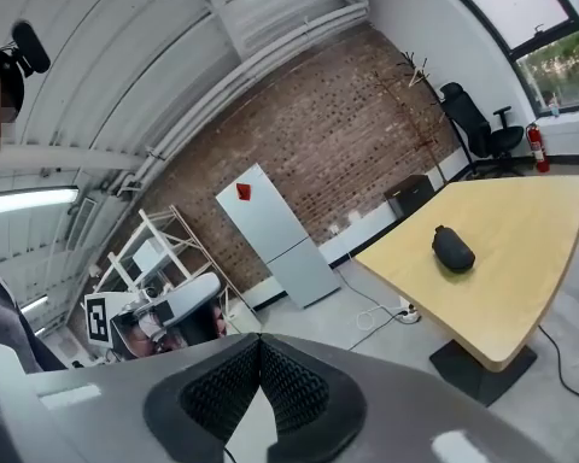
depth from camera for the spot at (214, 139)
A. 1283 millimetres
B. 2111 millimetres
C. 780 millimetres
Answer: B
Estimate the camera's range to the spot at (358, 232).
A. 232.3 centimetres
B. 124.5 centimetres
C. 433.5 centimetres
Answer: A
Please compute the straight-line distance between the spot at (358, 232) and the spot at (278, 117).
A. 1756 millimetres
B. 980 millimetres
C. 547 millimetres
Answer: A
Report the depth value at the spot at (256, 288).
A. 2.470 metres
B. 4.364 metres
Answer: A
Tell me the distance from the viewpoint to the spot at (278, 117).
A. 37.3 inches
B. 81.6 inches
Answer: B
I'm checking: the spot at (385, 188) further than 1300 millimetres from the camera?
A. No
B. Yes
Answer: B
